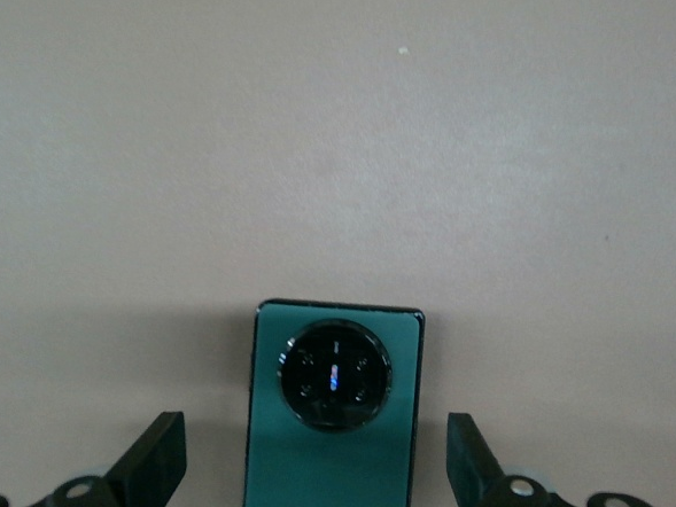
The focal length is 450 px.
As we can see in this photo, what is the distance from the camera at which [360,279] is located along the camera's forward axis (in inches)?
7.71

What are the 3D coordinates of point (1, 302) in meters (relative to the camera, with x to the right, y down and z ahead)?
(-0.150, 0.022, 0.199)

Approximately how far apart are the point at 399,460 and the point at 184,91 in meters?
0.184

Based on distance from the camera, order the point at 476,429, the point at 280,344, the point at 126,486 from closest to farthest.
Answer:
the point at 126,486, the point at 476,429, the point at 280,344

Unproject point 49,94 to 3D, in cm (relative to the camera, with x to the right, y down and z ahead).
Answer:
(-12.8, -7.1, 19.8)

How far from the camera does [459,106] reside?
194 mm

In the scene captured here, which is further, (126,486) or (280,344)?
(280,344)

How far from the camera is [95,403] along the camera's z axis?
0.651 feet

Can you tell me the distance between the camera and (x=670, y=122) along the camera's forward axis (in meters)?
0.191

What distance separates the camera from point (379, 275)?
19.6 cm

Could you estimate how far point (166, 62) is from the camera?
19.7 cm

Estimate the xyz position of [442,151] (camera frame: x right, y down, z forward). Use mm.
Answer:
(46, -44, 194)

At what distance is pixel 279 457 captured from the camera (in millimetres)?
185

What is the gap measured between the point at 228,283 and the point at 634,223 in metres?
0.180

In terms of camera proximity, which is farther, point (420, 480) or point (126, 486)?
point (420, 480)

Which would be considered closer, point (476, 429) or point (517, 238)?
point (476, 429)

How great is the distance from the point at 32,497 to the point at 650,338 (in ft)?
0.927

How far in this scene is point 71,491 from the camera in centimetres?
10.3

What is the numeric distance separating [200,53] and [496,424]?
21.0cm

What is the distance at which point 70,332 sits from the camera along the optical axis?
0.651 feet

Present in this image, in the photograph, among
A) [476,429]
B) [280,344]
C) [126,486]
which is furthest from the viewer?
[280,344]

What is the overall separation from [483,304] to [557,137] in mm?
80

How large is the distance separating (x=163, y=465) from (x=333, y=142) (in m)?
0.138
